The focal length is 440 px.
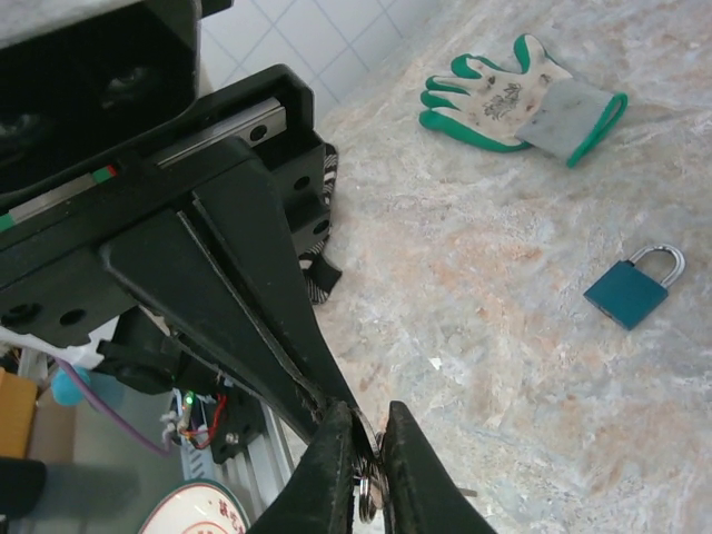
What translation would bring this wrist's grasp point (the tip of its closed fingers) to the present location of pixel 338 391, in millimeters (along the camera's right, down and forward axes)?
(-8, -3, 17)

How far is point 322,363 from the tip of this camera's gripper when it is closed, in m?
0.023

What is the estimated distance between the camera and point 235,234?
0.356 feet

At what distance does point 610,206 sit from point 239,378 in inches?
12.89

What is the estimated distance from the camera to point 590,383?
0.945 feet

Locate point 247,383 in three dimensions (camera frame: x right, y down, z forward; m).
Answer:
(-0.028, 0.028, 0.107)

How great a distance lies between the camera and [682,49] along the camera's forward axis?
0.358 meters

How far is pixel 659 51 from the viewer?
370 millimetres

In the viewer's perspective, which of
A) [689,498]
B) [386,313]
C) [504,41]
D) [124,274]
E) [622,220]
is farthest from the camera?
[504,41]

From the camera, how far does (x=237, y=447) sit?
436 millimetres

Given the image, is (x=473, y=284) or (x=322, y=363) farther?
(x=473, y=284)

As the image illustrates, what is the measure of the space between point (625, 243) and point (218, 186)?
309mm

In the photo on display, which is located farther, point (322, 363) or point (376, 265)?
point (376, 265)

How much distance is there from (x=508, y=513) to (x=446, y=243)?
22.4 centimetres

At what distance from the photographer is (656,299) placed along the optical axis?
27.8cm

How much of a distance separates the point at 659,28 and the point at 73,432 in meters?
0.880

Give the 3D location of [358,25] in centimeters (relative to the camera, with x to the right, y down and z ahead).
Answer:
(-0.2, -35.7, 63.6)

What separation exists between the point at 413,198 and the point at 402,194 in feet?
0.059

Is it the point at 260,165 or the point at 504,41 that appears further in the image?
the point at 504,41

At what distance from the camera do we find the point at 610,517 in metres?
0.251

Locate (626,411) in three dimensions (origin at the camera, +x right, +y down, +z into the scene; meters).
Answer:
(0.167, 0.090, 0.269)

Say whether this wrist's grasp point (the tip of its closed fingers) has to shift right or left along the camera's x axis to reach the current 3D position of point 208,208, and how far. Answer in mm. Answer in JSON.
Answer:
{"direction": "left", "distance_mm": 39}

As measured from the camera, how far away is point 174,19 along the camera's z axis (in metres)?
0.062

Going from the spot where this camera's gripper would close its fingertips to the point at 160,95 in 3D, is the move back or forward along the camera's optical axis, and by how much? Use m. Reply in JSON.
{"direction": "back", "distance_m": 0.018}

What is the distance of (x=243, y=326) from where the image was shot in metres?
0.106

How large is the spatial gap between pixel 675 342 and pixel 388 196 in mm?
299

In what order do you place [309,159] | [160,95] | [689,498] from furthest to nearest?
[689,498]
[309,159]
[160,95]
